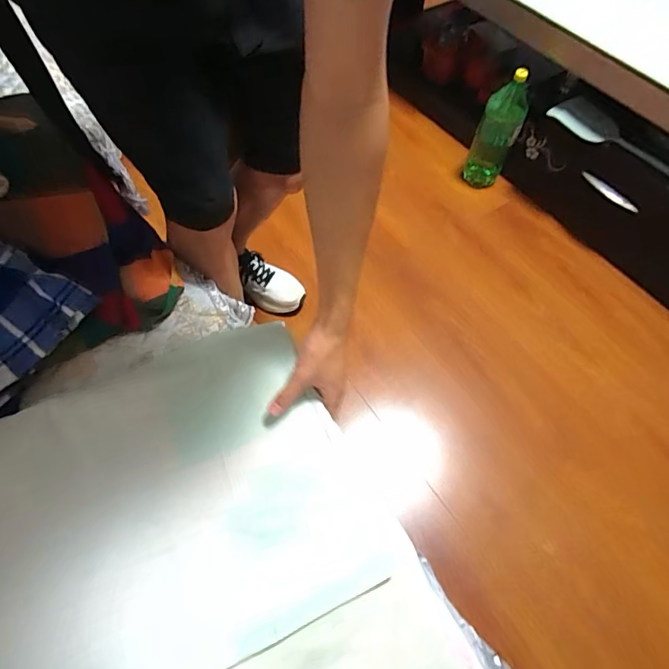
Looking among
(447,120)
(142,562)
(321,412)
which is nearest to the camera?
(142,562)

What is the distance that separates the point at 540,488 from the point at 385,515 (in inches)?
21.87

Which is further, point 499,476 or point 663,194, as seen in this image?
point 663,194

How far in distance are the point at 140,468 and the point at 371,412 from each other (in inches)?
21.73

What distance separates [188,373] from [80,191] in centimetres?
29.7

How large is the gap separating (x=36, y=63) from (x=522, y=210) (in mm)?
1172

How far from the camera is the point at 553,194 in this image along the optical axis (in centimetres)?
121.3

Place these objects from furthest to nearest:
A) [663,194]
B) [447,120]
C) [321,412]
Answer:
[447,120] > [663,194] > [321,412]

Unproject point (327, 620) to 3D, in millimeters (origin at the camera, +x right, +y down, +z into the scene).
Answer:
(-7, 278, 432)

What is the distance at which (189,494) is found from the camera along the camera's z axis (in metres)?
0.472

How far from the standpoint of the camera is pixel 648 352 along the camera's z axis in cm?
105.2

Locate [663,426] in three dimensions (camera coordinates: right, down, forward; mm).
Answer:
(725, 203, 968)

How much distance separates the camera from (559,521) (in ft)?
2.815

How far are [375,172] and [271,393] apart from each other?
27.8 centimetres

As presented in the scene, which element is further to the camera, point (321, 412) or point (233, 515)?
point (321, 412)

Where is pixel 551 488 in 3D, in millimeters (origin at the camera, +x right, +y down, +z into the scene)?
(439, 311, 892)

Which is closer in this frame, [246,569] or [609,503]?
[246,569]

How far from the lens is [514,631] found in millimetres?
754

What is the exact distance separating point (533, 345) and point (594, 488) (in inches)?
13.17

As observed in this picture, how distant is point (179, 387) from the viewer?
54.0 centimetres

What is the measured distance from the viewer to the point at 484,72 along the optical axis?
1443mm

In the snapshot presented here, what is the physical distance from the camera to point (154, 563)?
433mm

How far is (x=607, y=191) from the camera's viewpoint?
1.087 m
